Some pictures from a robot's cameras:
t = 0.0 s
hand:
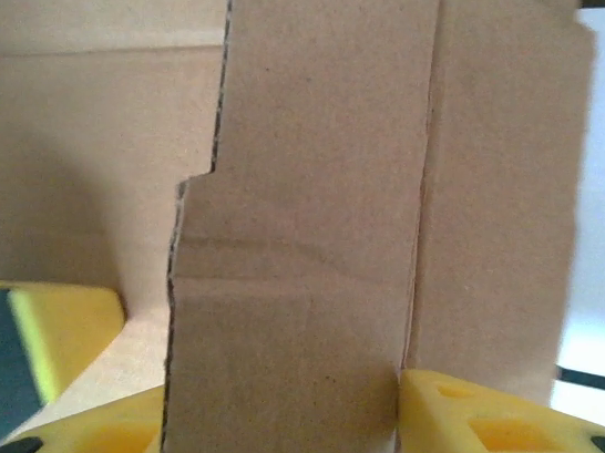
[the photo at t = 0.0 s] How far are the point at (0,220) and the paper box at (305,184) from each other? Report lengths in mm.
169 mm
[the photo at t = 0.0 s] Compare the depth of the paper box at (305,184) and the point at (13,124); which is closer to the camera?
the paper box at (305,184)
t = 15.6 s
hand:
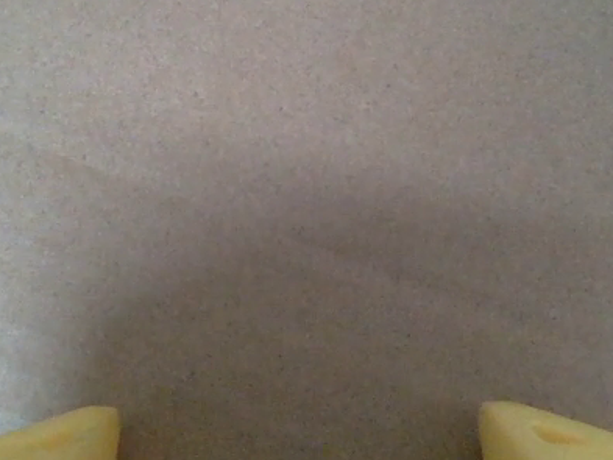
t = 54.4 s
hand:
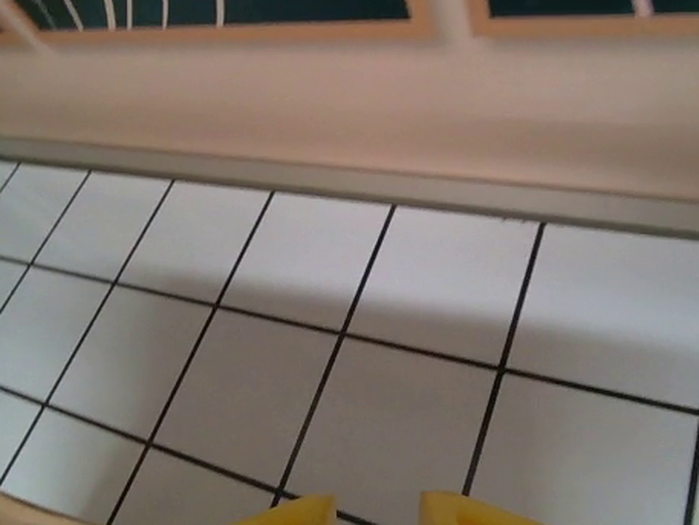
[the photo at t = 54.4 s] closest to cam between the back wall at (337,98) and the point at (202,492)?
the point at (202,492)
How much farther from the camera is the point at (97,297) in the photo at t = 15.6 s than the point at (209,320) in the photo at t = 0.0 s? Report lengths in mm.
37 mm
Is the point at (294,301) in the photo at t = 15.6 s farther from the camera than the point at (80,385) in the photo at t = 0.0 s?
no
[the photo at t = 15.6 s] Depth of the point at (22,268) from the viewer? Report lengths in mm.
99 mm
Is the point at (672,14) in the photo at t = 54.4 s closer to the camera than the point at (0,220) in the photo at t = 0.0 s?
no
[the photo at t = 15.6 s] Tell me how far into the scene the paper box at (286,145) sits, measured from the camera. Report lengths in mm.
102 mm
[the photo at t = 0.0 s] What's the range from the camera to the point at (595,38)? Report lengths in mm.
114 mm
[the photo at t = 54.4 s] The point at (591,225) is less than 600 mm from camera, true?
yes
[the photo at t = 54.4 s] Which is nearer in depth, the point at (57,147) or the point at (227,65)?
the point at (227,65)
